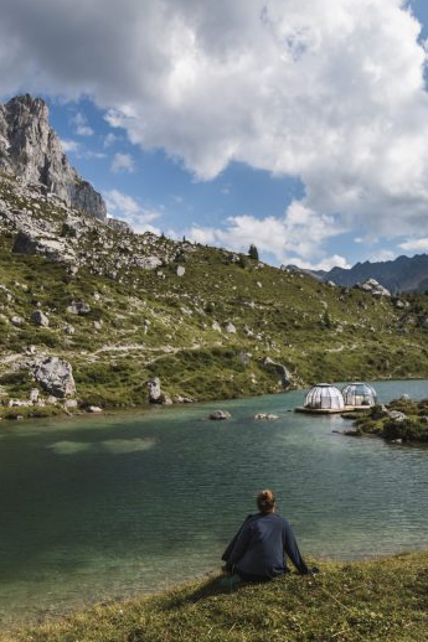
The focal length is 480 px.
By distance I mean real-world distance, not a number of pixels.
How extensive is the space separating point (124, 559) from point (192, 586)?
1021 cm

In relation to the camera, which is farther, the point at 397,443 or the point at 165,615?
the point at 397,443

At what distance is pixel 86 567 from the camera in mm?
28894

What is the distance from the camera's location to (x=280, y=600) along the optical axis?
16754mm

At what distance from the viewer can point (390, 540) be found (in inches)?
1243

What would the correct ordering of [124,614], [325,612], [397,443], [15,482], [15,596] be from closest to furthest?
1. [325,612]
2. [124,614]
3. [15,596]
4. [15,482]
5. [397,443]

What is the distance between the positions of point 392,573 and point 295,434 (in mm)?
59726

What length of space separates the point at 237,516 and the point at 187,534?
205 inches

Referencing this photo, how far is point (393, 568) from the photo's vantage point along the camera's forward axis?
2177cm

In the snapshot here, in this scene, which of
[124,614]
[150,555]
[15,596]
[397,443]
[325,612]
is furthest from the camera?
[397,443]

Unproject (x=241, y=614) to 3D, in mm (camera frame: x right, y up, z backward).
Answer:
(911, -9868, -16001)

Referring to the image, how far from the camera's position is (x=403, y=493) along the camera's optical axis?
43.2 m

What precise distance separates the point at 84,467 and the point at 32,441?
19.9 metres

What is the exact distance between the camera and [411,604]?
55.5ft

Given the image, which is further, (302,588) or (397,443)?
(397,443)

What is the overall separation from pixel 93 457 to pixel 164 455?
350 inches

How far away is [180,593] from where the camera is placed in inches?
820

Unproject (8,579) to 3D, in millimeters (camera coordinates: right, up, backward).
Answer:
(-11867, -15010, -27606)

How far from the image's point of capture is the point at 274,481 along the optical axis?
48.2m

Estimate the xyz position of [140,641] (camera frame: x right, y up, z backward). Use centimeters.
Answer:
(-242, -1065, -1579)

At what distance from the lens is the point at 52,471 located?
53.8 m

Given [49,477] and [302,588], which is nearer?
[302,588]

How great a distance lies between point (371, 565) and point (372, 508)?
56.0 ft
